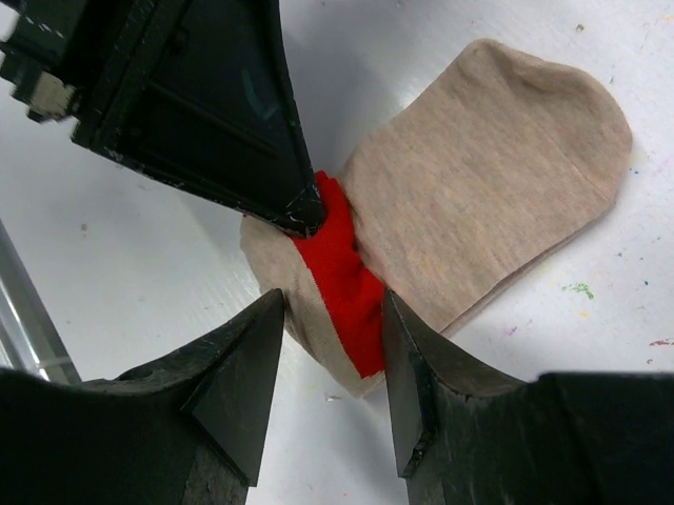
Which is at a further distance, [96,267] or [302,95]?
[96,267]

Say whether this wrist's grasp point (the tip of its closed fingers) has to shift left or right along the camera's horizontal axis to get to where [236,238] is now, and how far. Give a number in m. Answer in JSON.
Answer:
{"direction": "left", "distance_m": 0.046}

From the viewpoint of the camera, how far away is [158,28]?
0.341ft

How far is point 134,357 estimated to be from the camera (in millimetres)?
204

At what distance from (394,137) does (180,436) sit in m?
0.140

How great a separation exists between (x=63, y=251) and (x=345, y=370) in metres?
0.174

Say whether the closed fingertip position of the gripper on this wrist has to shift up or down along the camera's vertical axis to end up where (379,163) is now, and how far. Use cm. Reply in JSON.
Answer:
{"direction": "up", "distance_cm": 5.4}

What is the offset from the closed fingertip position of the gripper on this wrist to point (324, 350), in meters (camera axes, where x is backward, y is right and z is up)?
(-0.006, -0.002, -0.019)

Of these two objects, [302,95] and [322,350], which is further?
[302,95]

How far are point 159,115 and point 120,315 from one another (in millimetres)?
128

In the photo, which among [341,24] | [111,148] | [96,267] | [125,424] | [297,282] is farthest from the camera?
[96,267]

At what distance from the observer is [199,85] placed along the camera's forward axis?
4.88 inches

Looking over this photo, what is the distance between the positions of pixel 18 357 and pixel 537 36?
11.75 inches

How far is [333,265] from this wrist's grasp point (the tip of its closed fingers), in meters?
0.016

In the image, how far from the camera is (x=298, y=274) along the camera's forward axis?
0.156m

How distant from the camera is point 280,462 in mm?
179

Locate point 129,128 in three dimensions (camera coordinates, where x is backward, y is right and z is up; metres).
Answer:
(-0.116, -0.061, 0.034)

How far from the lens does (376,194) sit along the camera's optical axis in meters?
0.171

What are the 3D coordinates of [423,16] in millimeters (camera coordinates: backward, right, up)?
(-179, 34, 102)

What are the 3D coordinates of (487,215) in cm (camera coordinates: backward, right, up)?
(-15.8, 5.4, 1.3)

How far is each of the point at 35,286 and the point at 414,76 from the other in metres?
0.229

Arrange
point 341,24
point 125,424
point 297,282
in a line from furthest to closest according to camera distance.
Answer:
1. point 341,24
2. point 297,282
3. point 125,424

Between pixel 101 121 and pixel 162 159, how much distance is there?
0.066 ft

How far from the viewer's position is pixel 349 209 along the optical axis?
172mm

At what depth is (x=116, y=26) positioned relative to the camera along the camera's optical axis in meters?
0.102

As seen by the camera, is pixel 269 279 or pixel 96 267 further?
pixel 96 267

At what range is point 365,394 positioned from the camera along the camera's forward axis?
0.157 metres
